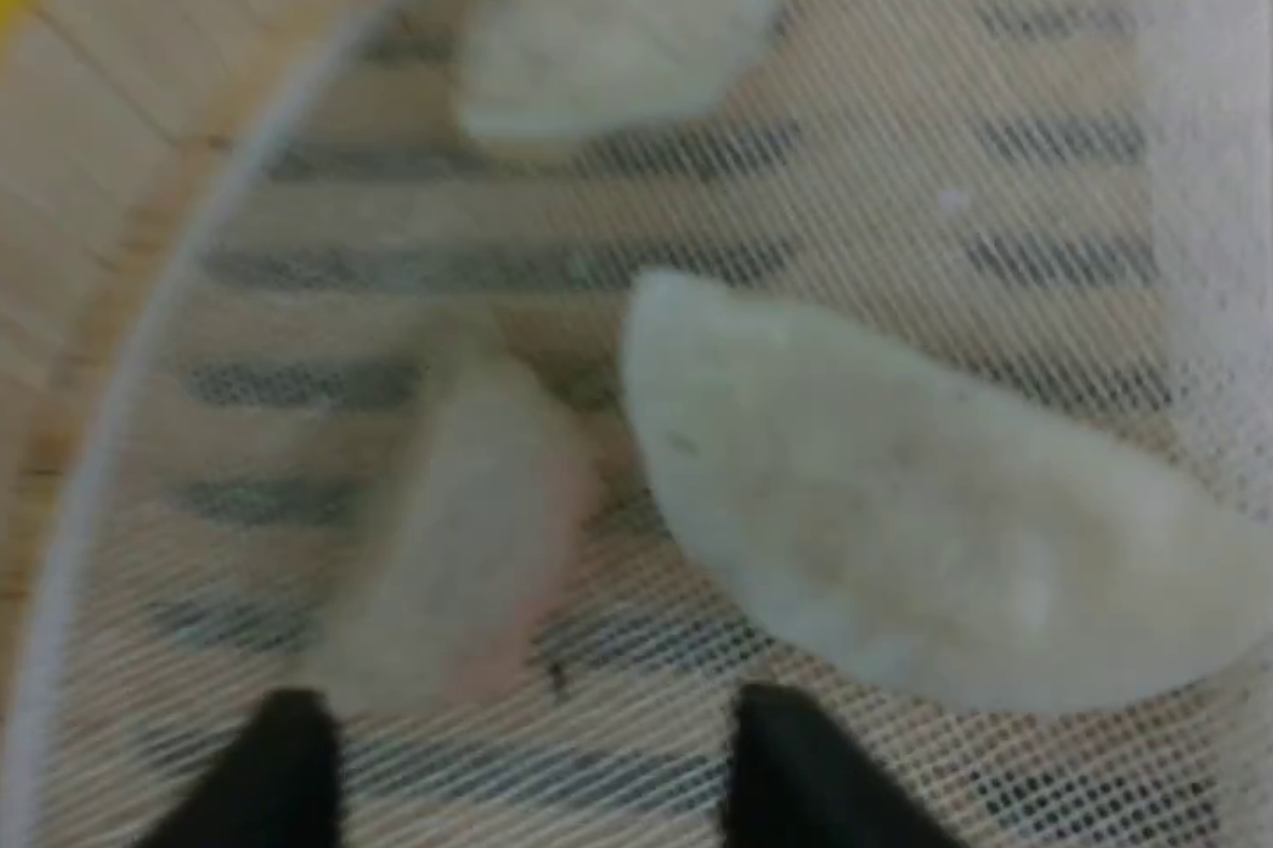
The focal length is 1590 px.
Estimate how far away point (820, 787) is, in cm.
9.7
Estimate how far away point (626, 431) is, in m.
0.178
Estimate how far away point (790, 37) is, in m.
0.187
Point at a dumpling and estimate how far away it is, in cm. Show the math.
Position in the image: (960, 543)
Edge pixels: (626, 397), (1225, 665)
Size in pixels = sqrt((1225 - 626)^2 + (665 - 397)^2) = 656 px
Physical size: about 6.6 cm
Depth = focal length * physical size / size in pixels = 1590 * 6.6 / 656 = 16.0 cm
